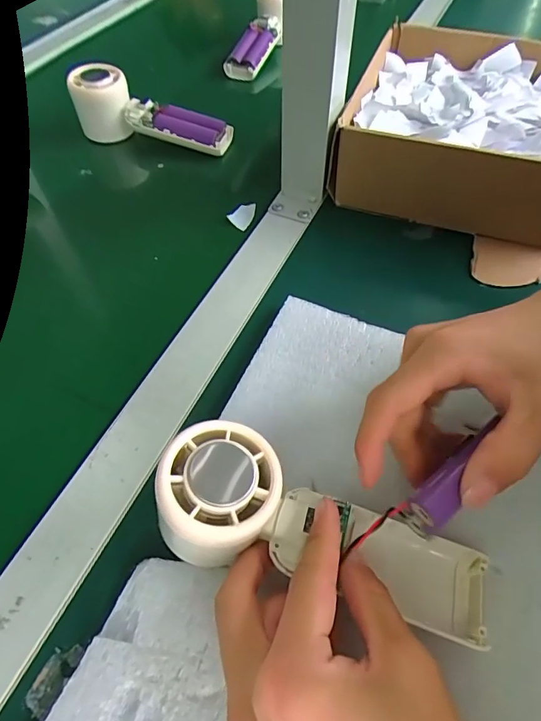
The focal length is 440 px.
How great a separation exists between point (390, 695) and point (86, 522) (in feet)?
0.581

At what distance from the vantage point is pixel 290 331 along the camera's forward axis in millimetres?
304

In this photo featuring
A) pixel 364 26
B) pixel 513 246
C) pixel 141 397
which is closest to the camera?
pixel 141 397

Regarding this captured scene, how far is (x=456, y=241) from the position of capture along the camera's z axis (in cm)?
36.6

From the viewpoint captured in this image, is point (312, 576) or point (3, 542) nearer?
point (312, 576)

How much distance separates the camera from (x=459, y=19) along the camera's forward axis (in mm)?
777

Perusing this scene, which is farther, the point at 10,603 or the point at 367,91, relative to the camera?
the point at 367,91

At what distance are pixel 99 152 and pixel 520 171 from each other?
1.367 feet

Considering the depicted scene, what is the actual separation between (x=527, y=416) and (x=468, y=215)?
222 mm

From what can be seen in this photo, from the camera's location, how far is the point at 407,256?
363 mm

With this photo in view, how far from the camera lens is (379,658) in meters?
0.154

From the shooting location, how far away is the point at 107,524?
9.65 inches

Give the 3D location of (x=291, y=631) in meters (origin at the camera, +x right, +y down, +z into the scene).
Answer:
(0.007, 0.093, 0.150)

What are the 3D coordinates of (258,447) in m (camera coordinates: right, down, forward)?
(-0.006, 0.041, 0.207)

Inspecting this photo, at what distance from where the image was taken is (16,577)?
0.230 metres

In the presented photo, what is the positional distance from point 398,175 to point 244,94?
309 mm

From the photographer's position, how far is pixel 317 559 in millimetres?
177

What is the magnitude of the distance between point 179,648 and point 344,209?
13.61 inches

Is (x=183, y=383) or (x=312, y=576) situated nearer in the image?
(x=312, y=576)

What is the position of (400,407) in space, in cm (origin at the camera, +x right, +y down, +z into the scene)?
(5.8, 2.1, 19.5)

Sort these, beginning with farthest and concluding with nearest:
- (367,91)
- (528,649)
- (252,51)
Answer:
(252,51) → (367,91) → (528,649)

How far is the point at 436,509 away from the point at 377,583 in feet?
0.131

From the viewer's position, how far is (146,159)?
478mm
